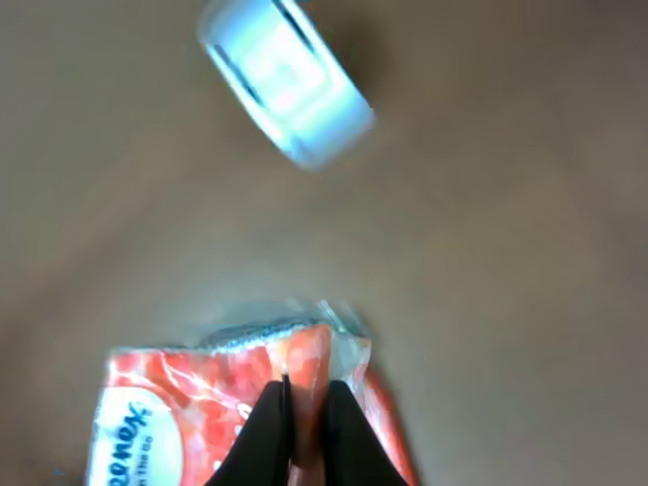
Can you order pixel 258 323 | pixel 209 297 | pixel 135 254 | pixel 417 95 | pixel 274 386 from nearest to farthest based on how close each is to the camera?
1. pixel 274 386
2. pixel 417 95
3. pixel 258 323
4. pixel 209 297
5. pixel 135 254

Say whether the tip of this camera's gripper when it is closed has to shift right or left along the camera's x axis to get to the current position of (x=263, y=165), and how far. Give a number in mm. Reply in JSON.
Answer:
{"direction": "left", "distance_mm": 62}

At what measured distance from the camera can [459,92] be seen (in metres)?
0.388

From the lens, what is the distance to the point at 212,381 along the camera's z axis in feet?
0.379

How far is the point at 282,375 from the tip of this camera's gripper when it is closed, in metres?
0.008

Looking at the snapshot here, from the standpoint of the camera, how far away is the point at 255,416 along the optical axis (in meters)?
0.074

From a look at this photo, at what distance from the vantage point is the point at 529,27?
0.369 meters

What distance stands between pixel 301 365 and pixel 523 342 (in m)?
0.285

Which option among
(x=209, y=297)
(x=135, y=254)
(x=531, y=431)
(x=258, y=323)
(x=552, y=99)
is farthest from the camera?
(x=135, y=254)

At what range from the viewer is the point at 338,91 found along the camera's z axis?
37.7cm

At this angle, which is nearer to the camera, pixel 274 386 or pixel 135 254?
pixel 274 386

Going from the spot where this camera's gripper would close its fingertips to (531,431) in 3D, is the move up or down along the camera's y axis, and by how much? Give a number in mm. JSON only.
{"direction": "down", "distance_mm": 101}

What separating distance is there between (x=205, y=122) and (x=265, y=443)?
514mm

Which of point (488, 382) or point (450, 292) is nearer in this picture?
point (488, 382)

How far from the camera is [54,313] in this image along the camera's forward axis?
606mm

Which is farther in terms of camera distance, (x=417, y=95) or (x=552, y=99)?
(x=417, y=95)

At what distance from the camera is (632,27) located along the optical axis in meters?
0.335

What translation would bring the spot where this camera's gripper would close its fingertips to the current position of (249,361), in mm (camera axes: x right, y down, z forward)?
(-16, -4, 18)

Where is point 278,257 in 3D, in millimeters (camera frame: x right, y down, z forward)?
(-46, 14, 446)

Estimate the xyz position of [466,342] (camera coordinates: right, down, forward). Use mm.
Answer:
(112, 78, 349)

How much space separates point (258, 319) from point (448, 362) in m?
0.190

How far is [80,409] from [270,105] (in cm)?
45.2

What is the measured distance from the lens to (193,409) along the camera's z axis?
0.115 m

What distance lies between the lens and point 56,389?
0.574 m

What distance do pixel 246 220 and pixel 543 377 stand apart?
1.021 feet

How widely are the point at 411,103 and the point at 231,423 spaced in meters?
0.359

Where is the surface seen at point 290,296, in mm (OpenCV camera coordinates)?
(-33, 52, 430)
